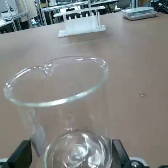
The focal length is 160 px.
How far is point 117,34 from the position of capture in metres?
0.64

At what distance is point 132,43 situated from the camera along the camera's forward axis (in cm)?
50.0

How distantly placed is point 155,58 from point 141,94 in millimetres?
155

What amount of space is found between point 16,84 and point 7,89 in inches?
0.95

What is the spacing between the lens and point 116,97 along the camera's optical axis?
25.7 cm

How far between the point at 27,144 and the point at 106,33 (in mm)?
614

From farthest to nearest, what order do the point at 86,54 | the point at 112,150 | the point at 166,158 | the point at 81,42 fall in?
the point at 81,42, the point at 86,54, the point at 166,158, the point at 112,150

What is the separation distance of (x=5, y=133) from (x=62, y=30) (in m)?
0.66

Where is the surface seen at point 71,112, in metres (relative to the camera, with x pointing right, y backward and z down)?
(-0.012, -0.150, 0.027)

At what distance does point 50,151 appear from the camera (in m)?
0.15

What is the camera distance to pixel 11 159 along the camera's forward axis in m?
0.11

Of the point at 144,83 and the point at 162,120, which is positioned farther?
the point at 144,83

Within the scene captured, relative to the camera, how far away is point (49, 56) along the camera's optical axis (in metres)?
0.51

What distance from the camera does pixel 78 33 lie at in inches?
29.25

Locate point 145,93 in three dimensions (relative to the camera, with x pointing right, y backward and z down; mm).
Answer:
(96, -252, 16)

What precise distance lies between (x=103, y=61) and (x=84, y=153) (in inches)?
11.24

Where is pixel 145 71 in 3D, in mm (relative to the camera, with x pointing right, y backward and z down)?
(122, -321, -26)

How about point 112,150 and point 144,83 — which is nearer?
point 112,150

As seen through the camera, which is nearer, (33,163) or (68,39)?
(33,163)

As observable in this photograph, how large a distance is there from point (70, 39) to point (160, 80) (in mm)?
482

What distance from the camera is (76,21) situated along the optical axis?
0.74 meters

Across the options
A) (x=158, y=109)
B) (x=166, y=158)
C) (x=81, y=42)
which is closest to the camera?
(x=166, y=158)

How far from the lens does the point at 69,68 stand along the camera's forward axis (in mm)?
172
